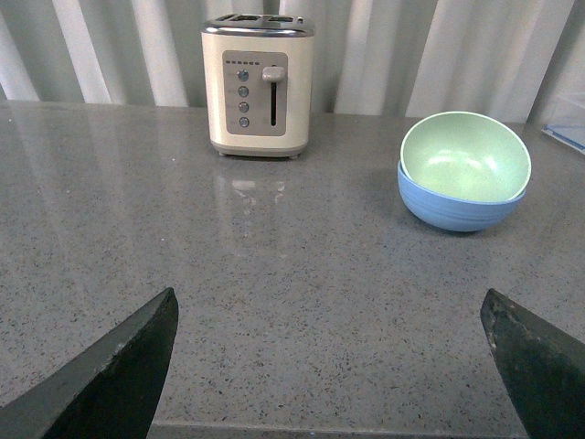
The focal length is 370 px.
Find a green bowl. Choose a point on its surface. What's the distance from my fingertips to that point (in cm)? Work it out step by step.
Where the fingertips would meet: pixel (324, 301), depth: about 10.2 cm
Green bowl: pixel (462, 155), depth: about 43.5 cm
Forward = object depth - fingertip depth = 43.5 - 10.2 = 33.3 cm
Right of the fingertips: about 19.5 cm
Down from the fingertips: about -10.5 cm
Distance = sqrt(forward^2 + right^2 + down^2) = sqrt(33.3^2 + 19.5^2 + (-10.5)^2) = 40.0 cm
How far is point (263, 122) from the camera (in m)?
0.504
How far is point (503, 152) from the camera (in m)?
0.407
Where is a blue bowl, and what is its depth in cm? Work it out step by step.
Location: (445, 212)
Edge pixels: (399, 190), (507, 215)
Size in pixels = sqrt((507 - 399)^2 + (215 - 190)^2) = 111 px
True size: about 11.0 cm
Distance from the camera = focal length * true size / size in pixels = 370 * 11.0 / 111 = 36.7 cm
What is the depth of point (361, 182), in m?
0.506
